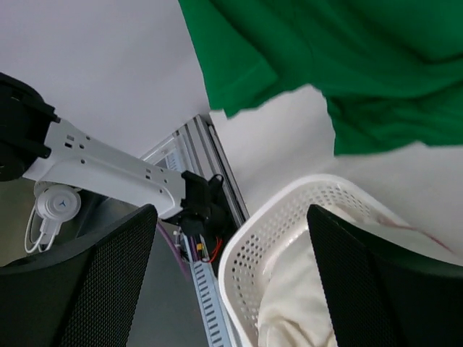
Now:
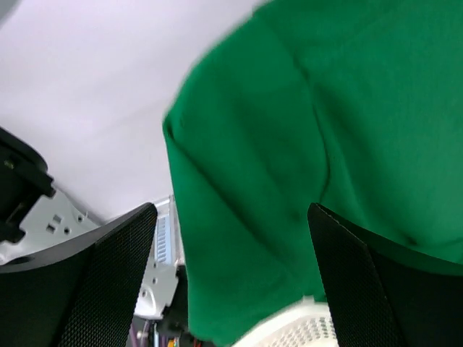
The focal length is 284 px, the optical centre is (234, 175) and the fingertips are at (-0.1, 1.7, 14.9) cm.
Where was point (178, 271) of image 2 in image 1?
[182, 174]
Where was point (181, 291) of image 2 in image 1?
[192, 188]
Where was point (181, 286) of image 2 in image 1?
[190, 184]
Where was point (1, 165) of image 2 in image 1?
[9, 99]
